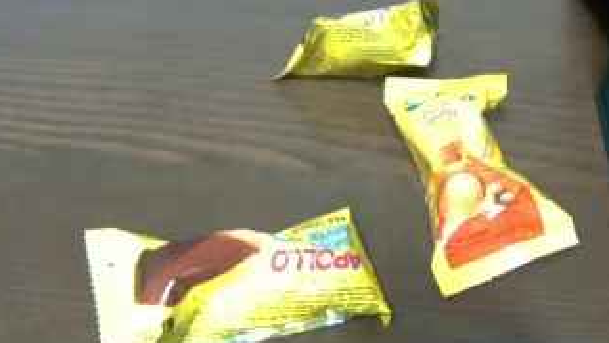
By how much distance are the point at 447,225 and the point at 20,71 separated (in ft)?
0.889

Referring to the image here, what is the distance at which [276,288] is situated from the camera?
247mm

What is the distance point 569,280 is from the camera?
0.857ft

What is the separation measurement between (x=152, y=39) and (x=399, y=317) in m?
0.252

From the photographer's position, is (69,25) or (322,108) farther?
(69,25)

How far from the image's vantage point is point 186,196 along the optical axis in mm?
314

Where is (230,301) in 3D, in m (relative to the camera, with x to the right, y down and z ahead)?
(-0.027, 0.050, 0.246)

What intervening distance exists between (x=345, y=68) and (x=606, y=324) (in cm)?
20.4

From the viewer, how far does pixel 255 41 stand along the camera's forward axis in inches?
16.12

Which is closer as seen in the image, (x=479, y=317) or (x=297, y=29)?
(x=479, y=317)

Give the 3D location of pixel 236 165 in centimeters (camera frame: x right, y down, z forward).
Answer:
(-3.3, -0.3, 32.8)

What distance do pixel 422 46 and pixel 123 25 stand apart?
195 mm

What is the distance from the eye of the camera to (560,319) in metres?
0.248

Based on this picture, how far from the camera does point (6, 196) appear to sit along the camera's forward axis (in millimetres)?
322

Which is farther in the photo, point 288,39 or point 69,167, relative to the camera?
point 288,39

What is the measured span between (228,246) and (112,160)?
114 mm

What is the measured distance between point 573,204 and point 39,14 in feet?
1.176

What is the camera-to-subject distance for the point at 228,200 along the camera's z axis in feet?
1.018

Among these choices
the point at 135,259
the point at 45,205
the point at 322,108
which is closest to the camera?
the point at 135,259

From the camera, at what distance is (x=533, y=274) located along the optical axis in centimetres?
26.5

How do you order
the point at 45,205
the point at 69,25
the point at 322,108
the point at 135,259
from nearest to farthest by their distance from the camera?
the point at 135,259 → the point at 45,205 → the point at 322,108 → the point at 69,25

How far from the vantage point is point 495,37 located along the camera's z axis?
404mm

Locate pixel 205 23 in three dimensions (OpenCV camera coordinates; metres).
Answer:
(-0.062, -0.096, 0.427)
